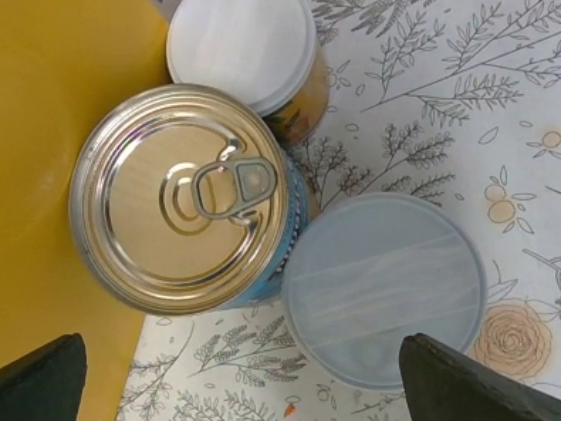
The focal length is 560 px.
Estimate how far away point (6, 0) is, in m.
0.156
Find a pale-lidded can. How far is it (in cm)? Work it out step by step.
Location: (189, 211)
Edges: (141, 309), (233, 99)
Size in the image = sqrt((233 - 141)**2 + (309 - 99)**2) = 229 px
Real size ~ 8.3 cm
Depth = focal length * real size / size in the image = 560 * 8.3 / 229 = 20.3 cm
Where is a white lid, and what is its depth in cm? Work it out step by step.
Location: (243, 33)
Edges: (178, 8), (313, 61)
Size in the image = sqrt((313 - 178)**2 + (61 - 8)**2) = 145 px
Real size ~ 6.5 cm
Depth = focal length * real size / size in the image = 560 * 6.5 / 145 = 25.1 cm
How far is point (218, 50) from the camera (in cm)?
23.9
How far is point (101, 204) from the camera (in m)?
0.210
